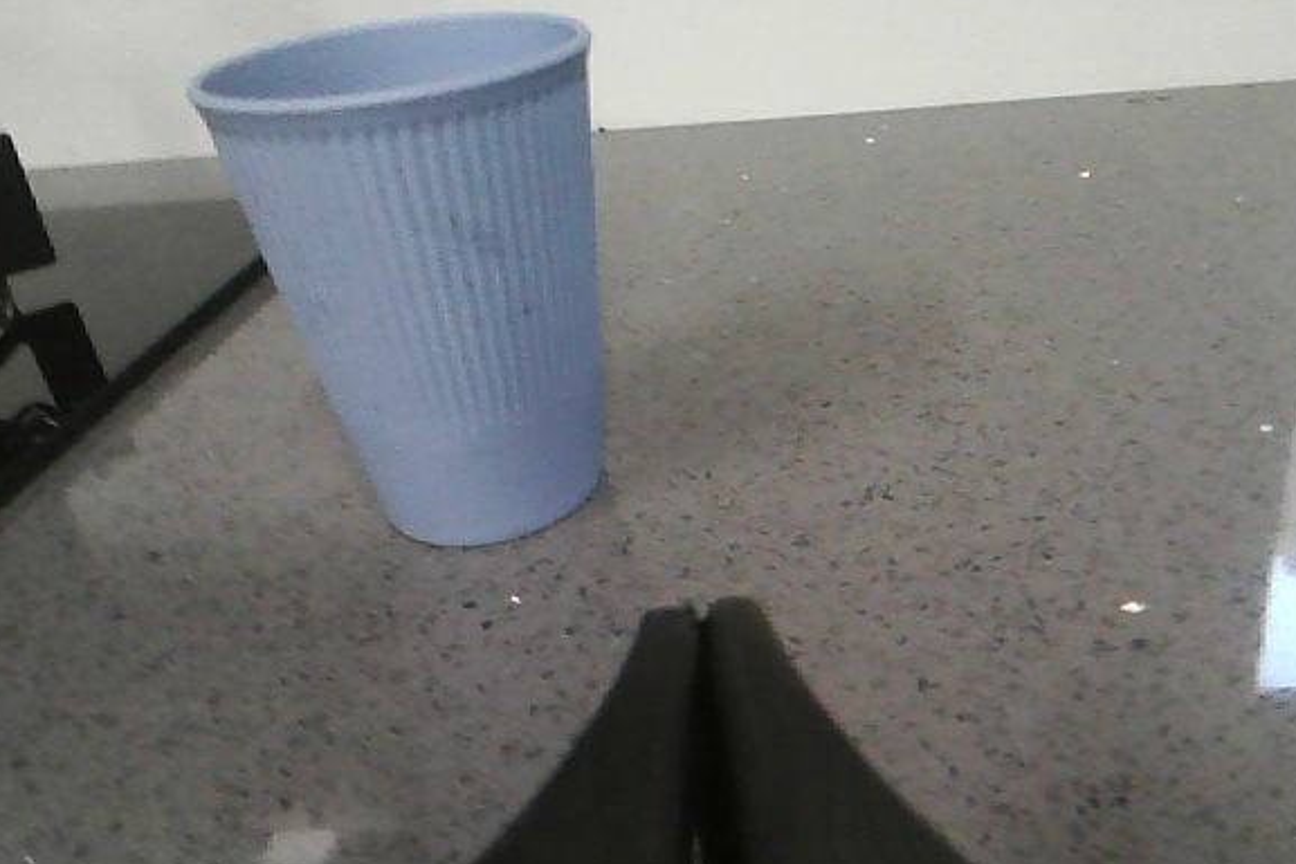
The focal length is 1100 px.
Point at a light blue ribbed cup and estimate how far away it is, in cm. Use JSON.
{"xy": [409, 158], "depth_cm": 20.4}
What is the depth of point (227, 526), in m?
0.277
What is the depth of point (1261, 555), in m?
0.227
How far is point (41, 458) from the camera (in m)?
0.313
